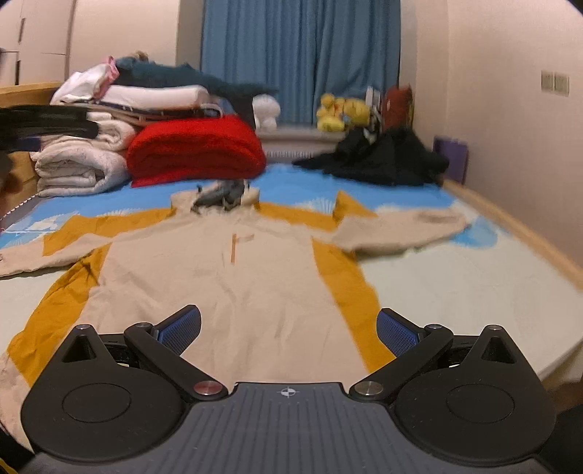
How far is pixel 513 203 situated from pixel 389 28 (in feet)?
5.938

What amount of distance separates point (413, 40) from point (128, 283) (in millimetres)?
1960

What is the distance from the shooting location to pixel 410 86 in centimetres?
133.2

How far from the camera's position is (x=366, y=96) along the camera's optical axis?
6.064ft

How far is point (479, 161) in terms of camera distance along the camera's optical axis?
1.234m

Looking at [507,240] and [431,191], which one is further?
[431,191]

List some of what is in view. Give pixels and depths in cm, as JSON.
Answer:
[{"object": "grey-lined hood", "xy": [219, 195], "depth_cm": 75.4}, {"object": "blue patterned sheet", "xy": [456, 277], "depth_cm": 49.8}]

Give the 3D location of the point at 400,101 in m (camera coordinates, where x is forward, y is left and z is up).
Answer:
(1.414, -0.683, 0.890)

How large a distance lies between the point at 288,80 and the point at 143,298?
6.874 ft

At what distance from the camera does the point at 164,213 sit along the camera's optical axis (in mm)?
726

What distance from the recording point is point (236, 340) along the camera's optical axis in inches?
13.28

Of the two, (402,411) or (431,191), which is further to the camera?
(431,191)

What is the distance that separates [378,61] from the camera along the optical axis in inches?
72.41

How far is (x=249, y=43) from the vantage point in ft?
5.673

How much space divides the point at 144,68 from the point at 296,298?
4.225 ft

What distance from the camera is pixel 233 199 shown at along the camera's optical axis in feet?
2.426

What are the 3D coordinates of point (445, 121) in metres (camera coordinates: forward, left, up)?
(1.463, -1.036, 0.829)

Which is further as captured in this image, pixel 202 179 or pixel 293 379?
pixel 202 179
